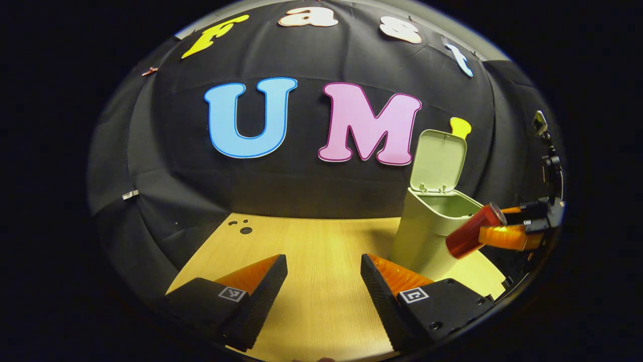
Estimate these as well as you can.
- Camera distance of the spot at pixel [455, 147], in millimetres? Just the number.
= 349
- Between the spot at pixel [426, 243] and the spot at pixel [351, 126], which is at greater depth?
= spot at pixel [351, 126]
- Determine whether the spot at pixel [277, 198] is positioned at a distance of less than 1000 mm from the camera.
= yes
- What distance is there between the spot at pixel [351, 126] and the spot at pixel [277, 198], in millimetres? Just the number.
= 409
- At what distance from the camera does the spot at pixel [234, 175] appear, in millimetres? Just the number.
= 542
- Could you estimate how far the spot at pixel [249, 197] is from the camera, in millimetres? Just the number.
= 604
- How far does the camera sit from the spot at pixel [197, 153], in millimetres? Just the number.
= 474
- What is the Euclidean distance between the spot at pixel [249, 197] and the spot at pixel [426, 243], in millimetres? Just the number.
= 623
